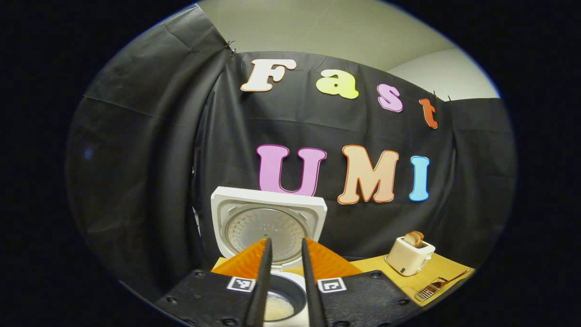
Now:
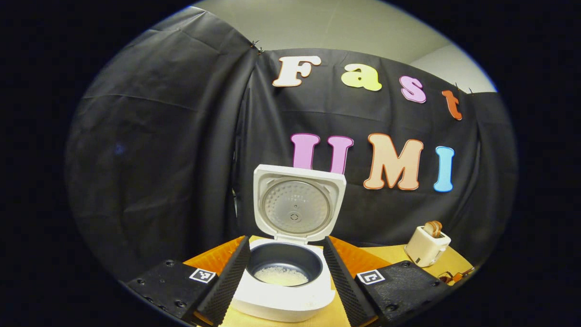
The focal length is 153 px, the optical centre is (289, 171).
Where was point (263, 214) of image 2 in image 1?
[228, 243]
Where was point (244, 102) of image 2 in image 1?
[207, 108]
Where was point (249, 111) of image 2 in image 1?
[211, 118]
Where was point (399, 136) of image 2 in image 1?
[375, 147]
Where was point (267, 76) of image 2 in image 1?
[236, 79]
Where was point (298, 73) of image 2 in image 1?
[270, 77]
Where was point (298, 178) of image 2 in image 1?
[267, 205]
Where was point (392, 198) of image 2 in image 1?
[367, 211]
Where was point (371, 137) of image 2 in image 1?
[345, 149]
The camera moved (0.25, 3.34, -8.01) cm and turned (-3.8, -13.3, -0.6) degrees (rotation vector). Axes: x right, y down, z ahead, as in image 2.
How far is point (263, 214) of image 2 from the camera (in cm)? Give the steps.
Match in image 1: (228, 243)
Lens distortion: too large to triangulate
Depth ~ 41.3 cm
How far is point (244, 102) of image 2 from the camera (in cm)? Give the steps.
Match in image 1: (207, 108)
Lens distortion: too large to triangulate
Depth ~ 69.5 cm
